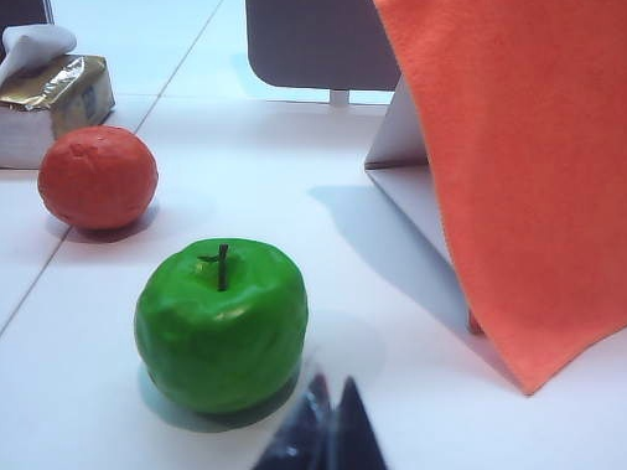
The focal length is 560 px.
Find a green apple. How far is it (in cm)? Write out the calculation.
Location: (222, 326)
Edge pixels: (134, 314), (304, 343)
Span in pixels = √((304 − 134)² + (343 − 314)²) = 172 px
Physical span ≈ 7.8 cm
Depth = focal length × physical span ÷ span in pixels = 560 × 7.8 ÷ 172 = 25.4 cm
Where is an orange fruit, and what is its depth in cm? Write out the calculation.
Location: (98, 177)
Edge pixels: (97, 125), (97, 231)
Span in pixels = 231 − 125 = 106 px
Physical span ≈ 7.1 cm
Depth = focal length × physical span ÷ span in pixels = 560 × 7.1 ÷ 106 = 37.5 cm
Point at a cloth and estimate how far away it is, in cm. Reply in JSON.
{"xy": [574, 124], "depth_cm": 32.6}
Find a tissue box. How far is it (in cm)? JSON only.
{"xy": [47, 101], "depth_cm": 45.1}
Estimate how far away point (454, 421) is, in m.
0.283
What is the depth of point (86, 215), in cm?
37.0
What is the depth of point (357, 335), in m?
0.331
